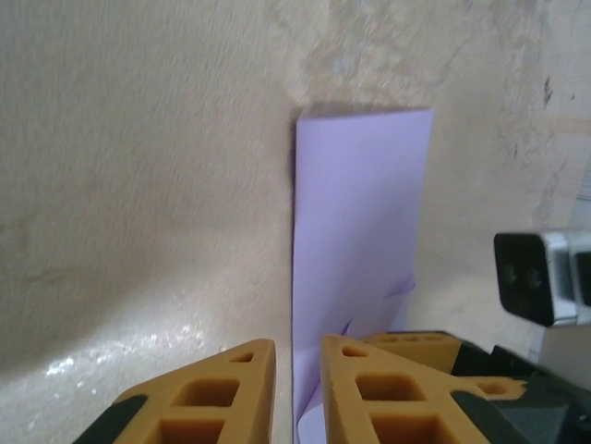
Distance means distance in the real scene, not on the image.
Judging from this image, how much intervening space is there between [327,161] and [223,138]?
1.84 inches

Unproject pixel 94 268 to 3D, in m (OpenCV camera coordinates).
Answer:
(-0.050, 0.012, 0.090)

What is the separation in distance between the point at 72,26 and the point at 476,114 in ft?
0.731

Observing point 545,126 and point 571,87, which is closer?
point 545,126

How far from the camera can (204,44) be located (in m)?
0.095

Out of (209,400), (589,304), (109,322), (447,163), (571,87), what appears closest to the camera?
(209,400)

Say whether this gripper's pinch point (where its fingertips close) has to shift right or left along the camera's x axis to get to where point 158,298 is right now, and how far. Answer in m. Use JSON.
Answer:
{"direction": "left", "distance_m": 0.039}

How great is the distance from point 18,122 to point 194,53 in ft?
0.144

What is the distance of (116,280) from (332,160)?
8.7cm

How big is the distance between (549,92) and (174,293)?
37.1 cm

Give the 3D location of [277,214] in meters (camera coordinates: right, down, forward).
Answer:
(-0.005, -0.002, 0.128)

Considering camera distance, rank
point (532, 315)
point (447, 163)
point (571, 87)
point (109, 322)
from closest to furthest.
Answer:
1. point (109, 322)
2. point (532, 315)
3. point (447, 163)
4. point (571, 87)

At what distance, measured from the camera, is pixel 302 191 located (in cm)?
13.3

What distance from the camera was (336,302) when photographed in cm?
16.7

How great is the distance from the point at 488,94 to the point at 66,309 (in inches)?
9.95

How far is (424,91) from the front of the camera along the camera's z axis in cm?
17.6

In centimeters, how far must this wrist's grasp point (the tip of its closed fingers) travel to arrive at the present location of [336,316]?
8.0

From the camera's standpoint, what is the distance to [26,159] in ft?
0.246

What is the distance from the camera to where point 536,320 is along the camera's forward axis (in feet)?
0.520

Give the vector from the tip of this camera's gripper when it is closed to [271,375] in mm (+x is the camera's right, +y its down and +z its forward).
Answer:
(-6, 1, -11)

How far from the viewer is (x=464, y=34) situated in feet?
0.625

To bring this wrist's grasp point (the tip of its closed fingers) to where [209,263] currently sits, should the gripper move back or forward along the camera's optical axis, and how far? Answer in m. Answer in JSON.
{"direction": "forward", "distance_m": 0.020}

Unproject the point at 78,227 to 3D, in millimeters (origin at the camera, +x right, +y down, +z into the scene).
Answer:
(-51, 2, 85)

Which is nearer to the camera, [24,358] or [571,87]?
[24,358]

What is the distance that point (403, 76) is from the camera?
16.0 cm

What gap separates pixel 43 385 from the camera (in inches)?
3.47

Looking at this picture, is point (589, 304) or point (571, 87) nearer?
point (589, 304)
